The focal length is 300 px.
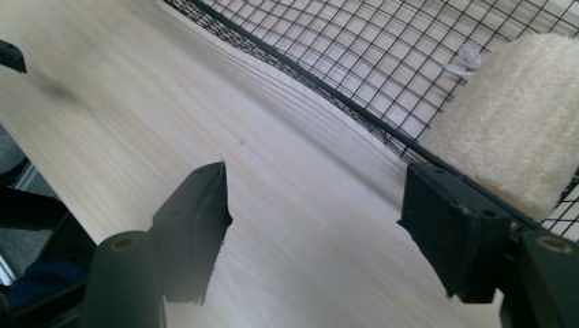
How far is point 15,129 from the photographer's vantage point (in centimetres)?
31.1

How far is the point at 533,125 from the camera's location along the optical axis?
128 mm

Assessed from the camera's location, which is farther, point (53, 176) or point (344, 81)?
point (53, 176)

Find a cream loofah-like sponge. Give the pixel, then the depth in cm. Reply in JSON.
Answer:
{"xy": [505, 144], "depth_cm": 12.8}

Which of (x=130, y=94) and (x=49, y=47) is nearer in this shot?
(x=130, y=94)

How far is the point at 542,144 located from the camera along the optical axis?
0.126m

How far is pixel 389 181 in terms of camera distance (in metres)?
0.201

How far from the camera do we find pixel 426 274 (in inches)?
7.35

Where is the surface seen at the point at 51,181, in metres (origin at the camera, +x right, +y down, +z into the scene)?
(-0.230, 0.017, 0.285)

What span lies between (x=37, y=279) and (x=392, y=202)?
0.405 meters

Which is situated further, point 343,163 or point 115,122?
point 115,122

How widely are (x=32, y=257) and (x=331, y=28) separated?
4.767ft

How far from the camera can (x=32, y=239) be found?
1.152 meters

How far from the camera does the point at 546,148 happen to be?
126 mm

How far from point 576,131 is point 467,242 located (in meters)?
0.107

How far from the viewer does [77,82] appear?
298 millimetres

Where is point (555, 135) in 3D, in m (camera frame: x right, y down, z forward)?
(0.114, -0.012, 0.126)

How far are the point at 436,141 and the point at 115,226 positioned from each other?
258mm
